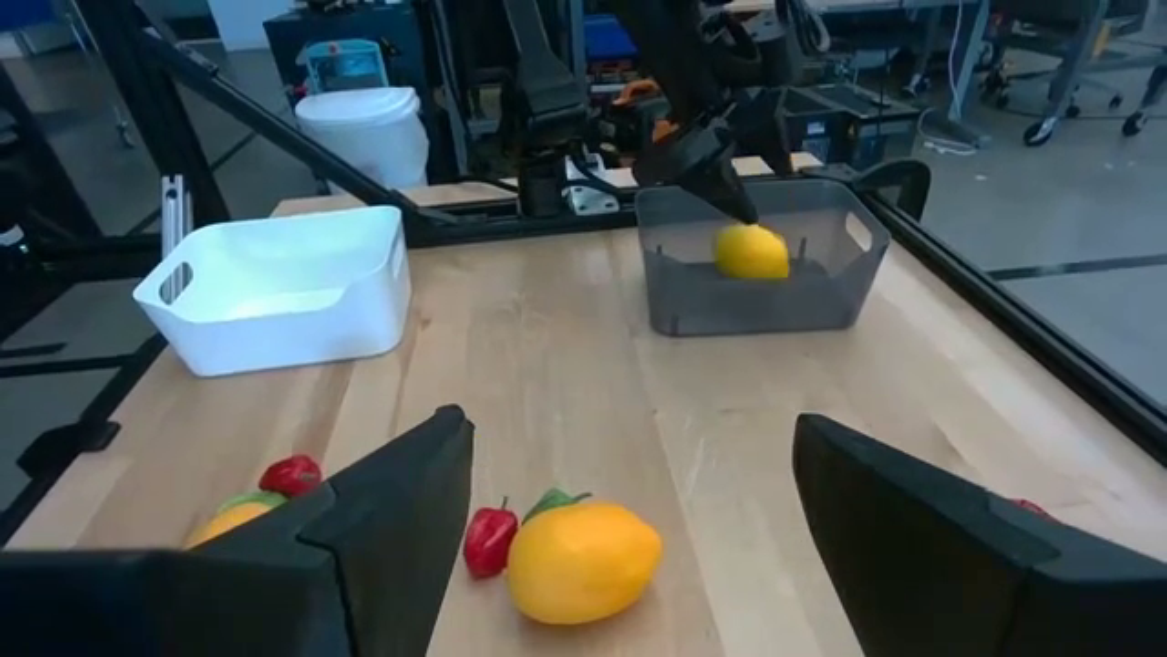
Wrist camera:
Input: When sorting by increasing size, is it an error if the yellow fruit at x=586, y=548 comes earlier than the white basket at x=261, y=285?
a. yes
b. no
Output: b
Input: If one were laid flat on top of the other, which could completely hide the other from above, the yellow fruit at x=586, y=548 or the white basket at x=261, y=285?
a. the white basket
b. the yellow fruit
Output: a
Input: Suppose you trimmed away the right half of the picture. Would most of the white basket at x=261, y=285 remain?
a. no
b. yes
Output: b
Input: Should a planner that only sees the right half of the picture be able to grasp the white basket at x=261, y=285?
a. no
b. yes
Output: a
